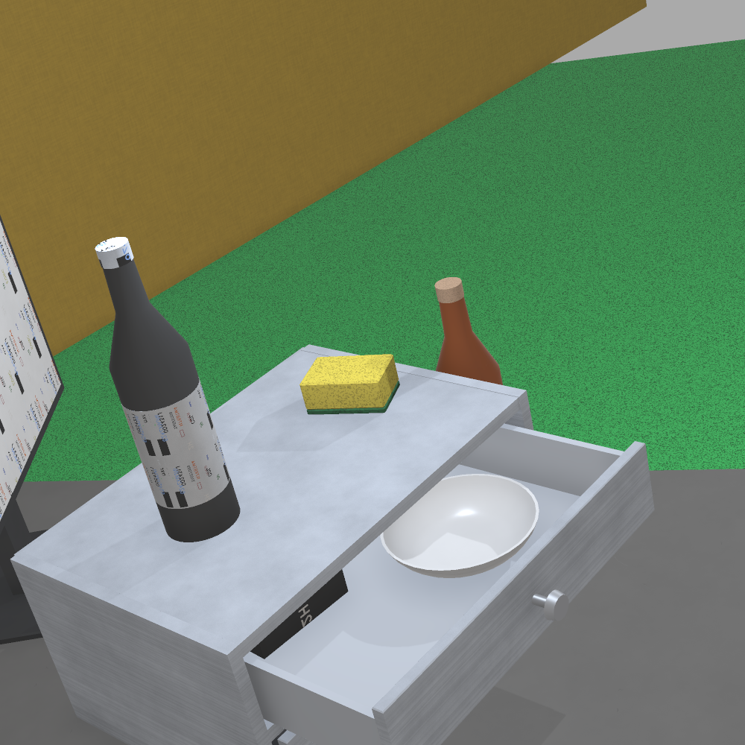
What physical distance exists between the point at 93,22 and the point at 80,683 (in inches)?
120.15

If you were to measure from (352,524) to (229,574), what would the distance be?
124 millimetres

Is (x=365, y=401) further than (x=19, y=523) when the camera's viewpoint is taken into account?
No

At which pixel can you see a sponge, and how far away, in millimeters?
(350, 384), 1422 millimeters

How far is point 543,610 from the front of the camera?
121.1cm

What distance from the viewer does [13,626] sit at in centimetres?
158.4

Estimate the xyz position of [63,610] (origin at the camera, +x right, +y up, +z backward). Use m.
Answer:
(-0.303, -0.233, -1.310)

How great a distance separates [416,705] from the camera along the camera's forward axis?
3.561 ft

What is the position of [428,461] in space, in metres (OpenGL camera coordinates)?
(0.056, -0.088, -1.327)

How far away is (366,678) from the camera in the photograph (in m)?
1.212

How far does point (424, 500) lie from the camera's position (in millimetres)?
1395

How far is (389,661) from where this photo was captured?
1.226 metres

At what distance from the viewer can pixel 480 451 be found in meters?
1.454

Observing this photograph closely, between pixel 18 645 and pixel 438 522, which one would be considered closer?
pixel 438 522

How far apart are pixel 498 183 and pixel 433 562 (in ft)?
11.239

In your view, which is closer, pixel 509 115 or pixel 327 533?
pixel 327 533

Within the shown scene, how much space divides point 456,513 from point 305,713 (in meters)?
0.323

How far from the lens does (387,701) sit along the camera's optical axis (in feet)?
3.487
